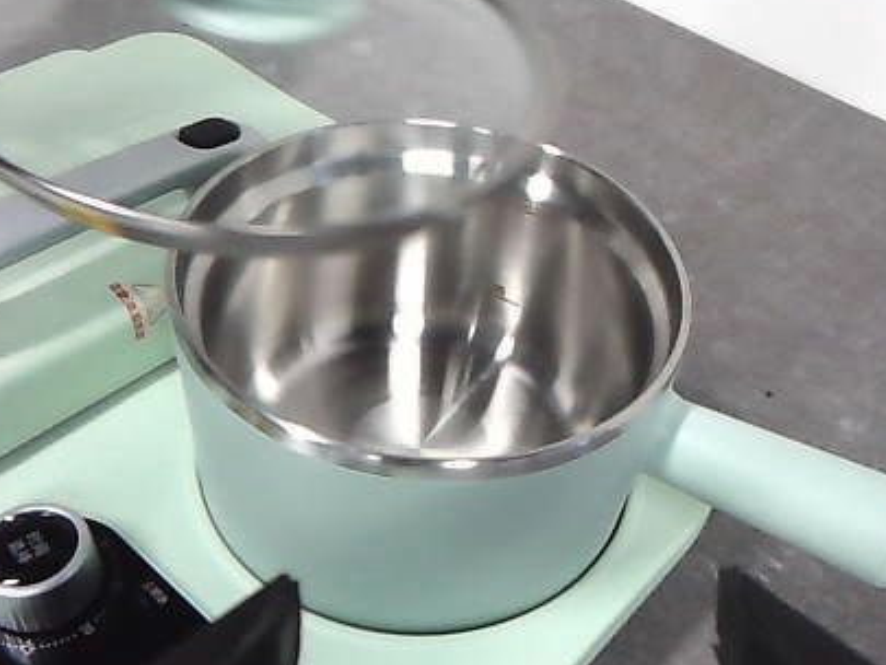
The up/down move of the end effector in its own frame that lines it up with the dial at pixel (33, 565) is 3 in down.
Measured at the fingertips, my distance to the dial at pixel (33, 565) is 8 in.
